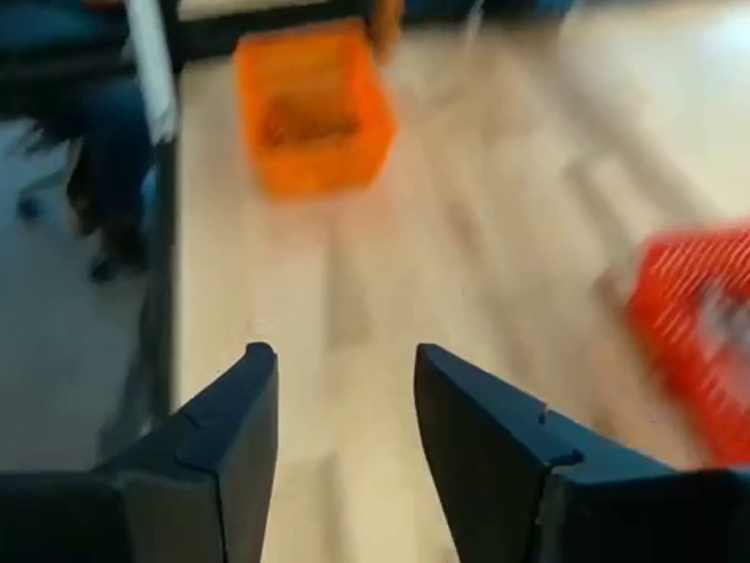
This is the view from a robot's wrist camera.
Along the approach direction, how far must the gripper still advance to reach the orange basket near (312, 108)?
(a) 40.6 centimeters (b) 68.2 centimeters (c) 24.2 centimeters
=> a
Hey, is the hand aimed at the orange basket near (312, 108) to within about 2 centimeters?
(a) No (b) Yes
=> a
